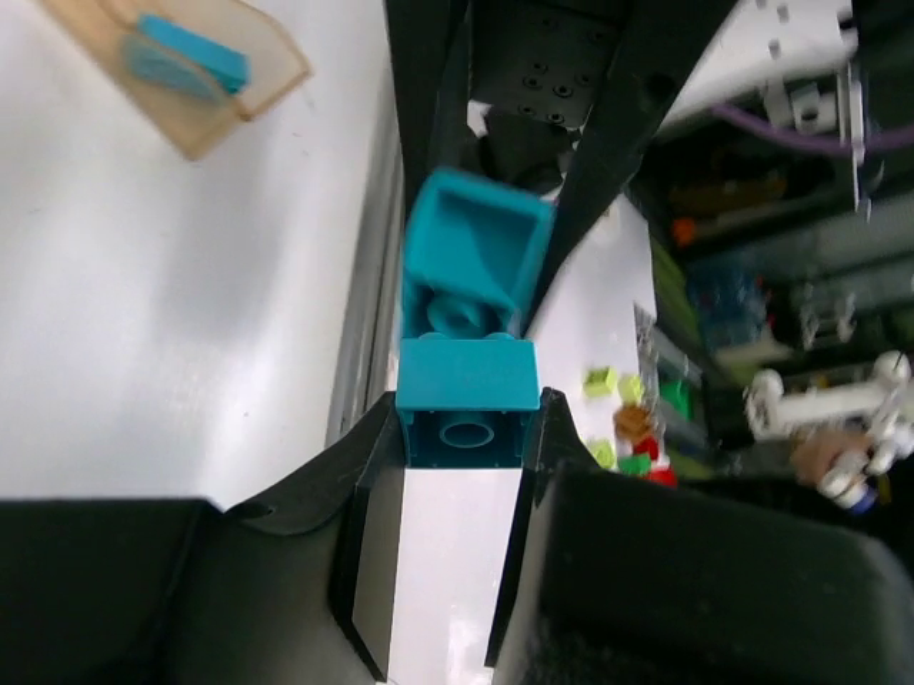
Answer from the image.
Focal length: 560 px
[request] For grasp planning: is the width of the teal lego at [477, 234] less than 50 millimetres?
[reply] yep
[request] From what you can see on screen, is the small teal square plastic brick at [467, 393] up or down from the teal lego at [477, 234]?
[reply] down
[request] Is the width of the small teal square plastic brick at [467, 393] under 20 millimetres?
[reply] nope
